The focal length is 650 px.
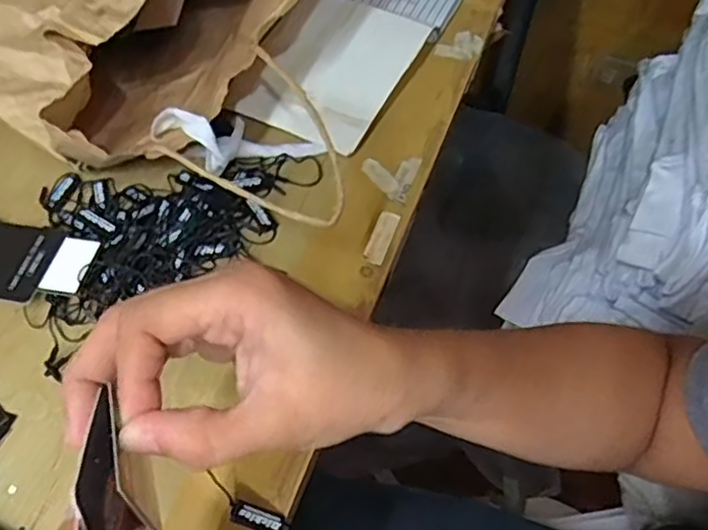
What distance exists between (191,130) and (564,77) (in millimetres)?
945

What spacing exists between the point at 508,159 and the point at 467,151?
2.80 inches

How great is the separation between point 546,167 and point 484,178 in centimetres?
11.1

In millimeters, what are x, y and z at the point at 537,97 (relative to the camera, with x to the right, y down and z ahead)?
(330, -303, 1206)

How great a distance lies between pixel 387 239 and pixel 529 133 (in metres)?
0.800

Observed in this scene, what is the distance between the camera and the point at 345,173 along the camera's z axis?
16.05 inches

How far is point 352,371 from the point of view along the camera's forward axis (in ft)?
0.685

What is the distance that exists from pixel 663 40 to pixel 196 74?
902 mm

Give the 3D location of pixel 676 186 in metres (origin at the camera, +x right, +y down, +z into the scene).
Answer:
(0.288, -0.069, 0.600)

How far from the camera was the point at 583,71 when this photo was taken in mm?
1135

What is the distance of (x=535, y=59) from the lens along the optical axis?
44.38 inches

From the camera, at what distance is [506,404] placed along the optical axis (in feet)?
0.911

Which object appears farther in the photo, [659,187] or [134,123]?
[659,187]

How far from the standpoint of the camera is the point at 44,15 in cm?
36.0

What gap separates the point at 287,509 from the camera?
11.62 inches

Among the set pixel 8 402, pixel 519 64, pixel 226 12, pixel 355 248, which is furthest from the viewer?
pixel 519 64

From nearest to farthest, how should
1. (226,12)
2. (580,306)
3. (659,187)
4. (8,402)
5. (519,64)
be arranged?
(8,402) → (226,12) → (659,187) → (580,306) → (519,64)

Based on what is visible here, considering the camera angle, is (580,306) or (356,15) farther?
(580,306)

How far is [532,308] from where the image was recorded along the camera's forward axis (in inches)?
27.94

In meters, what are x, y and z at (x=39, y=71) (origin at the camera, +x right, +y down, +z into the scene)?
(-0.187, -0.115, 0.381)

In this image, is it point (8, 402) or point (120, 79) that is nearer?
point (8, 402)

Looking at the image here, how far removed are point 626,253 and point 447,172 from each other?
466 millimetres

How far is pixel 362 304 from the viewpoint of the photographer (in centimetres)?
35.5
